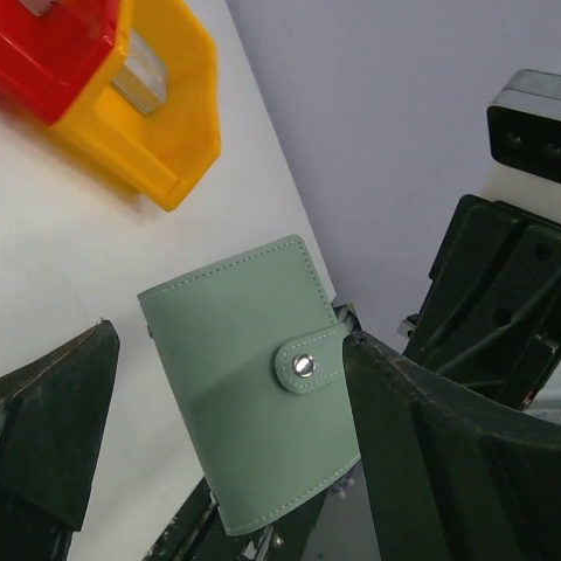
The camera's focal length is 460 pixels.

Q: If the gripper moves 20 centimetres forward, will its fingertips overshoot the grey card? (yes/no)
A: no
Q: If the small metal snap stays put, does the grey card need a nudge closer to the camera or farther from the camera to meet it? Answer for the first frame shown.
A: closer
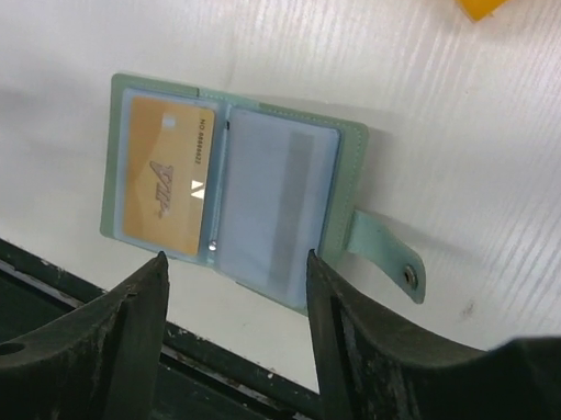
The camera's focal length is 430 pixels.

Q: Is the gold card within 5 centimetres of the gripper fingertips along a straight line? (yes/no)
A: no
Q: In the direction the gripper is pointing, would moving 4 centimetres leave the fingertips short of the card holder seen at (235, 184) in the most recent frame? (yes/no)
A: yes
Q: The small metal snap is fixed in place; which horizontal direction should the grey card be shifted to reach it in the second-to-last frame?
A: right
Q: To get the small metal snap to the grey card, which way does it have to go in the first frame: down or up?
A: up
